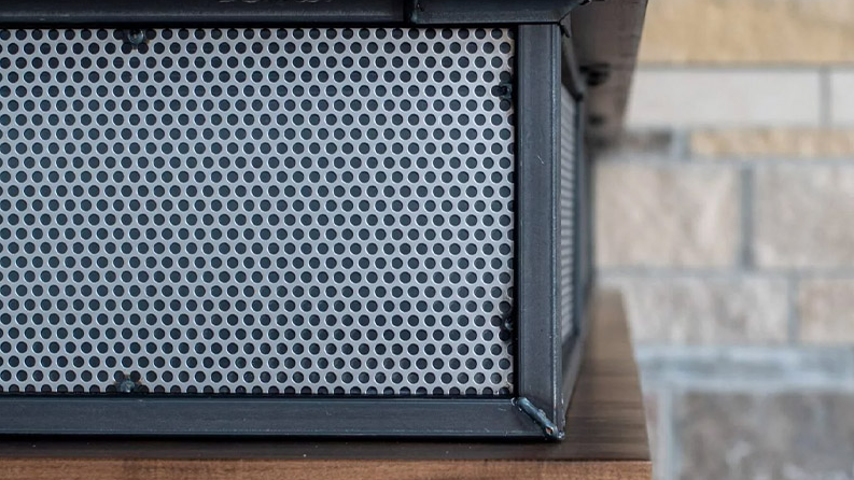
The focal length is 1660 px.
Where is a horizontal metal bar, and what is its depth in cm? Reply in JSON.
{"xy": [500, 0], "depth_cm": 70.0}
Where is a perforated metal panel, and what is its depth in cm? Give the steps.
Position in the image: (568, 212)
Endpoints: (568, 94), (568, 337)
Size in pixels = 337 − 94 = 243 px
Real size ≈ 13.6 cm
Distance = focal length × real size ÷ size in pixels = 1660 × 13.6 ÷ 243 = 92.9 cm
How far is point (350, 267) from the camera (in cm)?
72.0
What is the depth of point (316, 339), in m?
0.72
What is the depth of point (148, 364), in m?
0.72
